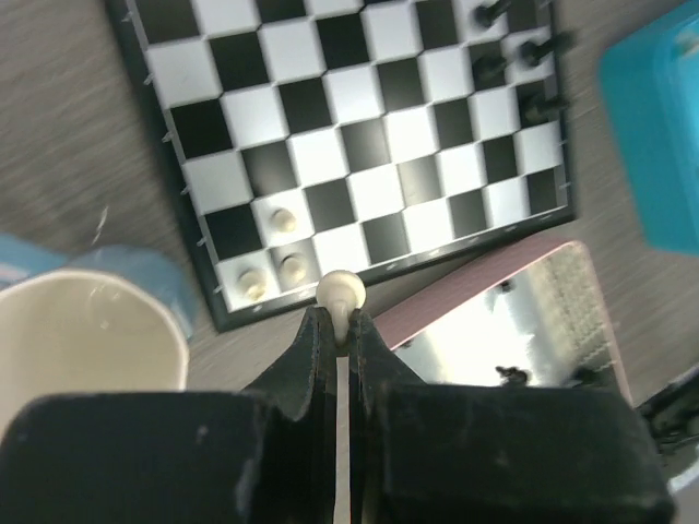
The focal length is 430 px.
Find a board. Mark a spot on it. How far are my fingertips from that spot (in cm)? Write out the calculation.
Where the fingertips would meet: pixel (340, 316), depth ≈ 14.9 cm
Board: pixel (343, 115), depth ≈ 26.8 cm
Forward = object depth − fingertip depth = 26.8 − 14.9 = 11.9 cm
Right of the fingertips ≈ -0.1 cm
Down from the fingertips ≈ -11.2 cm
Total distance = √(forward² + right² + down²) = √(11.9² + (-0.1)² + (-11.2)²) = 16.3 cm
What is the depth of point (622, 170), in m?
0.354
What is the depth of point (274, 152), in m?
0.262
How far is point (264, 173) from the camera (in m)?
0.263
